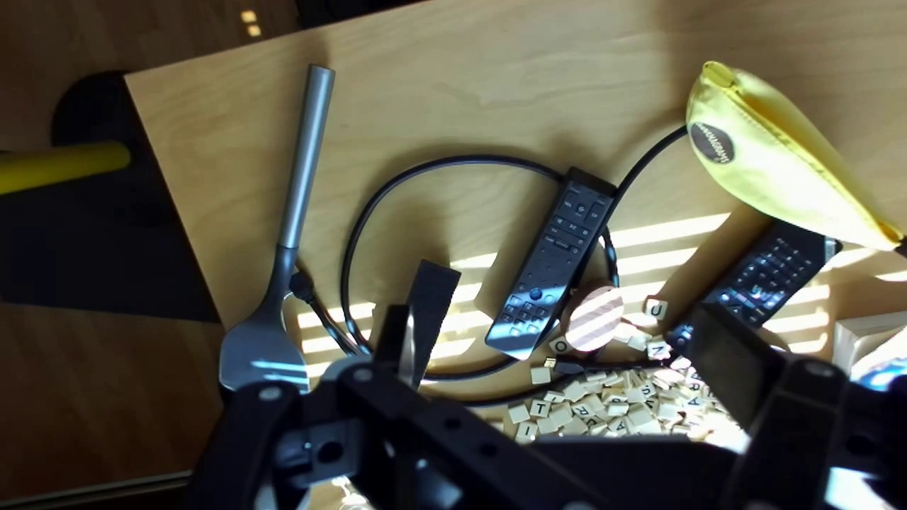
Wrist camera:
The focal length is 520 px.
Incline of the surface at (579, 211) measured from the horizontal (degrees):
1
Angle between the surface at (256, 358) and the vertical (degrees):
85
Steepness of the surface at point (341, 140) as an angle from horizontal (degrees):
0
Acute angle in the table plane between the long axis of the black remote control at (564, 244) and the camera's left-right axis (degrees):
67
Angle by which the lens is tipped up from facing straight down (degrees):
18
